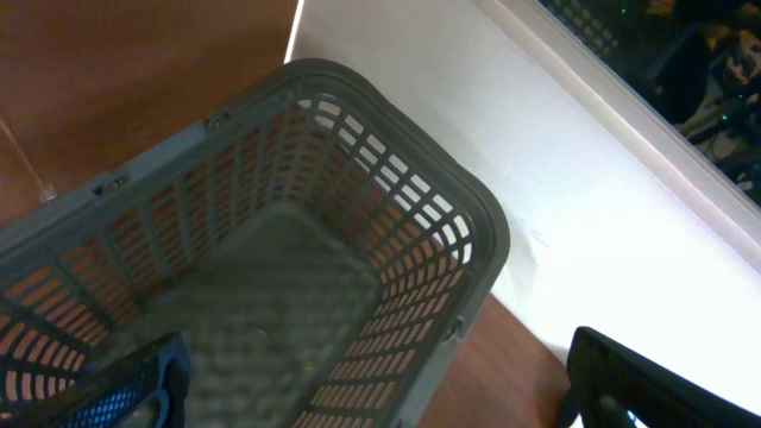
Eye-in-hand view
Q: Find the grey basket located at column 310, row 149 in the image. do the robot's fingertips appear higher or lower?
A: The robot's fingertips are lower in the image.
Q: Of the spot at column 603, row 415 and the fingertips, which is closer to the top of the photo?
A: The fingertips are closer to the top edge than the spot at column 603, row 415.
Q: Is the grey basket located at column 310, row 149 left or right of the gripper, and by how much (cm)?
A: Roughly 9.4 centimeters left.
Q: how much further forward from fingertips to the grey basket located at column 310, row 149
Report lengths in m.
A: Around 0.425 meters to go.
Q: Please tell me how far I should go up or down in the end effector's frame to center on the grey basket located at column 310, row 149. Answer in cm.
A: Move the gripper 7.4 centimeters down.
